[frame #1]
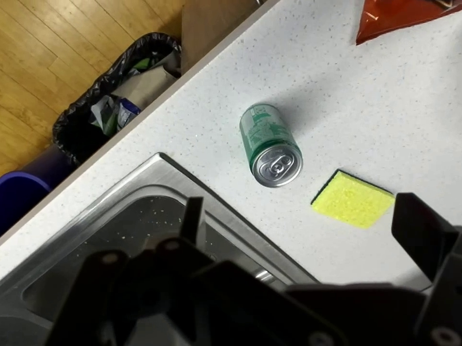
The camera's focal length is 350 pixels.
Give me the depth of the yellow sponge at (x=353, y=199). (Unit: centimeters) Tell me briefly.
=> Approximately 52.8 cm.
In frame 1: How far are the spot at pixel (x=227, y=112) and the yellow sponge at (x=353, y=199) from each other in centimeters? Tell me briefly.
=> The distance is about 23.6 cm.
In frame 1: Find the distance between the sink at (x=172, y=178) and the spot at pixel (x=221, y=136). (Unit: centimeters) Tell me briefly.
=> Approximately 9.0 cm.
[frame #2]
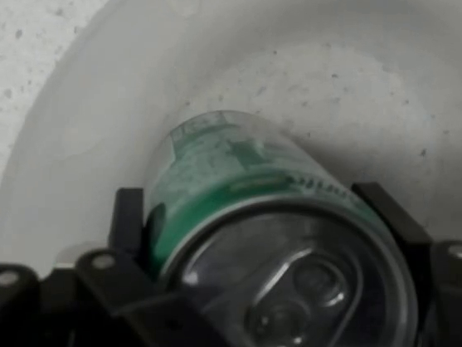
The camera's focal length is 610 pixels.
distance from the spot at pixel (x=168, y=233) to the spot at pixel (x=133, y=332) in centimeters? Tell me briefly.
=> Roughly 3.7 cm in a straight line.
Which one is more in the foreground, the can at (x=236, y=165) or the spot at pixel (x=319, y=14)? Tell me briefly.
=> The can at (x=236, y=165).
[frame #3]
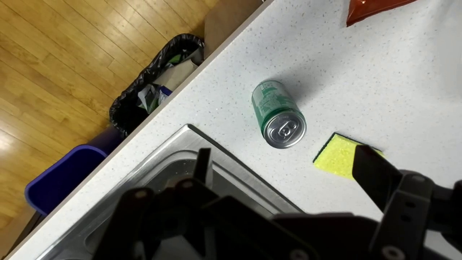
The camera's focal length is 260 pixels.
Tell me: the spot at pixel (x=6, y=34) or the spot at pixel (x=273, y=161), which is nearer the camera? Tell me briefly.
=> It's the spot at pixel (x=273, y=161).
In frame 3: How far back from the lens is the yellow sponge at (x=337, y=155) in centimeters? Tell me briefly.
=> Somewhere near 47.5 cm.
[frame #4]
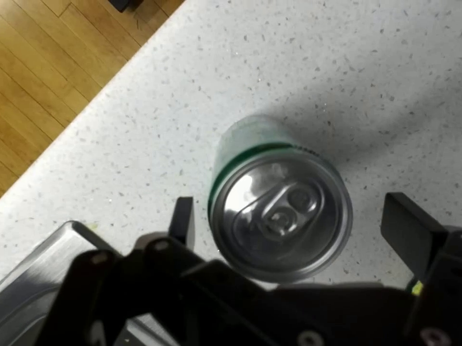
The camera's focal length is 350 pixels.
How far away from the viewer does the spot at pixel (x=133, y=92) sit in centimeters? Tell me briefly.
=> Approximately 22.3 cm.
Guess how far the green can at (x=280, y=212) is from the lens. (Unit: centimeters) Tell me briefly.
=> I'd estimate 13.1 cm.
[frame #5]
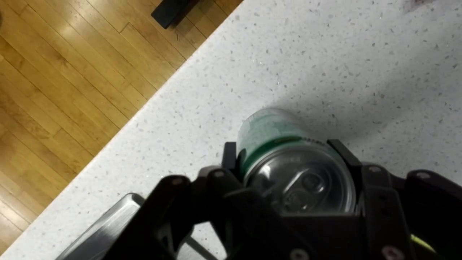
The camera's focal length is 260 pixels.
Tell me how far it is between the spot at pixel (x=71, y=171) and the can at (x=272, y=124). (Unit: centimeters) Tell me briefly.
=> They're about 135.0 cm apart.
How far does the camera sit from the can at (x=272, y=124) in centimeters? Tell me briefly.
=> It's about 16.0 cm away.
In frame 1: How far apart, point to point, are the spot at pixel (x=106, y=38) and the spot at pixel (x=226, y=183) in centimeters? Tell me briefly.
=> It's about 97.9 cm.
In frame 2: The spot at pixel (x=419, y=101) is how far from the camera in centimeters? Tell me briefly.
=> 23.6 cm, roughly.
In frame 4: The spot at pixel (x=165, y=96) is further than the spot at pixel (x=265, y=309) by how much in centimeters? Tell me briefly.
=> Roughly 14.4 cm farther from the camera.
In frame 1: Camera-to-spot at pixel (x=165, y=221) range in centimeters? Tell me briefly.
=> 53.2 cm from the camera.
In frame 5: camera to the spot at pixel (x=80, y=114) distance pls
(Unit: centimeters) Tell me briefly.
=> Close to 118.4 cm.
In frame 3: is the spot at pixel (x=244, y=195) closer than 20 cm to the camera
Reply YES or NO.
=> NO
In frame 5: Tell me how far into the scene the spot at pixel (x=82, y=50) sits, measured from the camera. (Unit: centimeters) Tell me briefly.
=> Looks like 113.6 cm.
